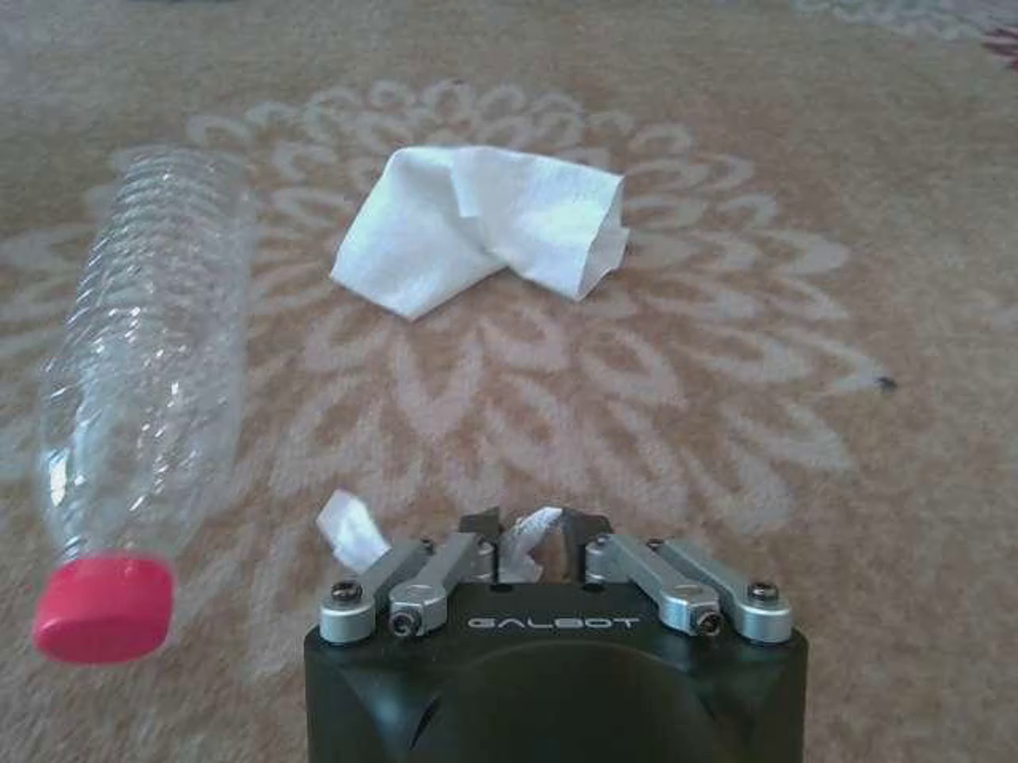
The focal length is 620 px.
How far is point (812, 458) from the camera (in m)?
0.252
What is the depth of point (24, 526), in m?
0.217
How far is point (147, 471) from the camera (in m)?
0.234
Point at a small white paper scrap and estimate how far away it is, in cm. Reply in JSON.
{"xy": [532, 538], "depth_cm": 20.9}
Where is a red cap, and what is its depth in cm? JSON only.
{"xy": [104, 609], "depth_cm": 15.7}
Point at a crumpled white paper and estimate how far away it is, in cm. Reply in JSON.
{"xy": [477, 224], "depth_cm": 30.3}
